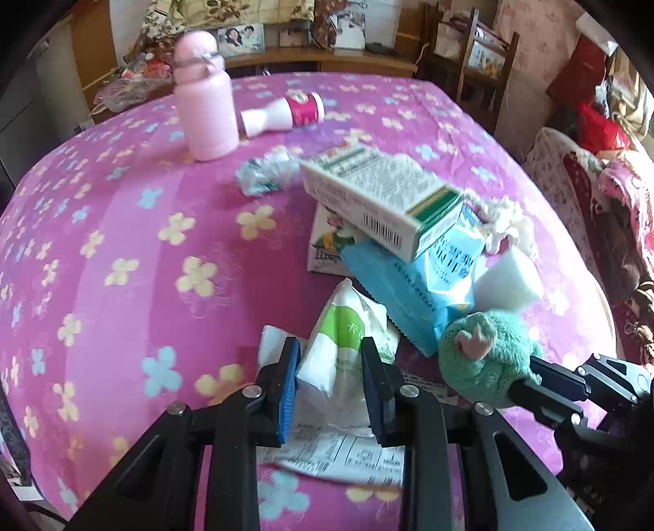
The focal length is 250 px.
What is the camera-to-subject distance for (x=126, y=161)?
0.28 metres

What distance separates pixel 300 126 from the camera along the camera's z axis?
295 mm

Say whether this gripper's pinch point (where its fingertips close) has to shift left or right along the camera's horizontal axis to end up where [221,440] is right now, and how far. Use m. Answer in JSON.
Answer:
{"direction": "left", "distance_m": 0.029}

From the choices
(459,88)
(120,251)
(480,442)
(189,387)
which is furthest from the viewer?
(459,88)

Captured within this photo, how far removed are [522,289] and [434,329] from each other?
7.3cm

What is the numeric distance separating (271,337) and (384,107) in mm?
456

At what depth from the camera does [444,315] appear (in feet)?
0.47

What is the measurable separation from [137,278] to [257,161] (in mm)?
159

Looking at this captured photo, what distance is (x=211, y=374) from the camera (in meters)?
0.15

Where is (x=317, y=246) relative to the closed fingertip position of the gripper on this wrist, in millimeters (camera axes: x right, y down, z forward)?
(-6, -57, 33)

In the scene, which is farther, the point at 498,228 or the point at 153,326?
the point at 498,228

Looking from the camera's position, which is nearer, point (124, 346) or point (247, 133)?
point (124, 346)

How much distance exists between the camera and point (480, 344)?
10.8 centimetres

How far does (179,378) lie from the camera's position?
0.476 feet

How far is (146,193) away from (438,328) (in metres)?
0.33

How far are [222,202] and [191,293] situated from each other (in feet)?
0.33

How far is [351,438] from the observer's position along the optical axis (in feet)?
0.40

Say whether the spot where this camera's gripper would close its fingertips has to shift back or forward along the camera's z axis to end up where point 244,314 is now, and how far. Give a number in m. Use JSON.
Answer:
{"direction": "forward", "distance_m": 0.043}

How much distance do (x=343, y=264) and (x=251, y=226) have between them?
0.10 metres

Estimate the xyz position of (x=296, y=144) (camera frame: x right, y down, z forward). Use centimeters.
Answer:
(-3.7, -17.3, 28.5)

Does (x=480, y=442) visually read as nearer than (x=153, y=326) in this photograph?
Yes

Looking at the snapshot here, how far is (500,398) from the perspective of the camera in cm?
10.7

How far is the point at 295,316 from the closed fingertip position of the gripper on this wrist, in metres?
0.05

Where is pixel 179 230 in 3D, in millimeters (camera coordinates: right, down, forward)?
(-141, -48, 208)

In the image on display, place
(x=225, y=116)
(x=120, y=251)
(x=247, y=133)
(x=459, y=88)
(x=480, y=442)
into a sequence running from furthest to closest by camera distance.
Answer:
(x=459, y=88) > (x=247, y=133) > (x=225, y=116) > (x=120, y=251) > (x=480, y=442)

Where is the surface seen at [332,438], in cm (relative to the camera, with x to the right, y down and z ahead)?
(0.3, 8.7, 11.9)

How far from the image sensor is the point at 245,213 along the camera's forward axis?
22.0 centimetres
